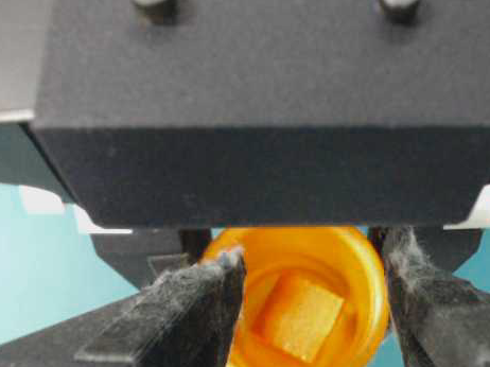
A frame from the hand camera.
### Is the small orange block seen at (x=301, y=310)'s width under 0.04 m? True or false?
true

